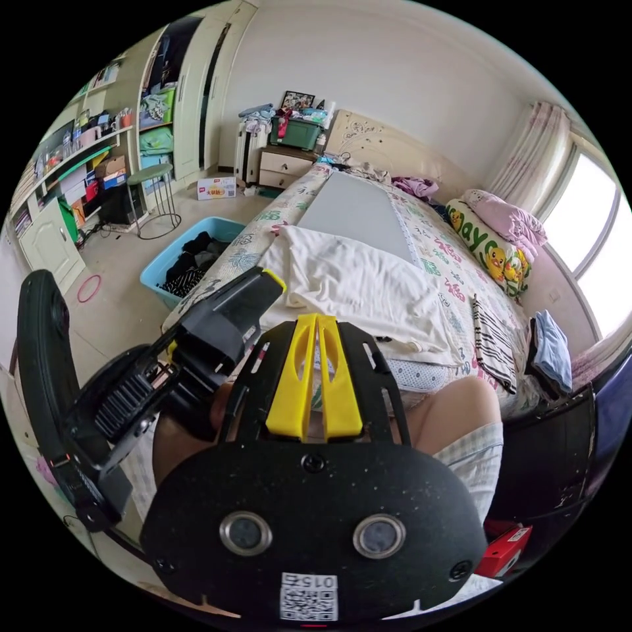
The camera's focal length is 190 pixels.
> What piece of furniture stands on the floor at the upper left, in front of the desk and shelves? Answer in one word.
Stool
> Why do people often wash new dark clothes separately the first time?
They do it because the dye can run and stain lighter clothes.
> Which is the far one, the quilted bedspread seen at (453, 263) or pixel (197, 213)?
Pixel (197, 213)
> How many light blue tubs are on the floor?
There is one light blue tub on the floor.
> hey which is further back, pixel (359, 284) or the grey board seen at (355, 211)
The grey board seen at (355, 211)
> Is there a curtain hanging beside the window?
Yes, a curtain hangs beside the window.
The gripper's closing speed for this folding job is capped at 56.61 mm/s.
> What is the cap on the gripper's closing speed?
The closing speed is capped at 56.61 mm/s.
